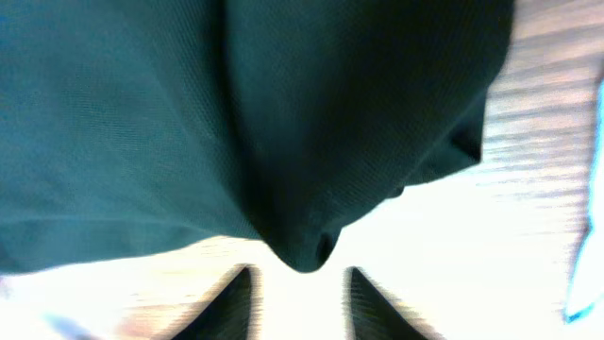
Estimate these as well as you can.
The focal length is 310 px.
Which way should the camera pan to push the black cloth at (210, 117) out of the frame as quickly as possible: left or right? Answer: Right
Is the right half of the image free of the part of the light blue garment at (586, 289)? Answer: No
